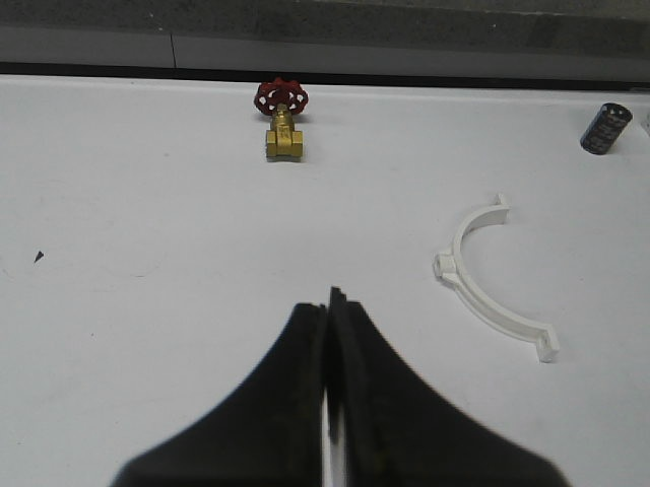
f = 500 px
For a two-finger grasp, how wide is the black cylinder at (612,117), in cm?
2.7 centimeters.
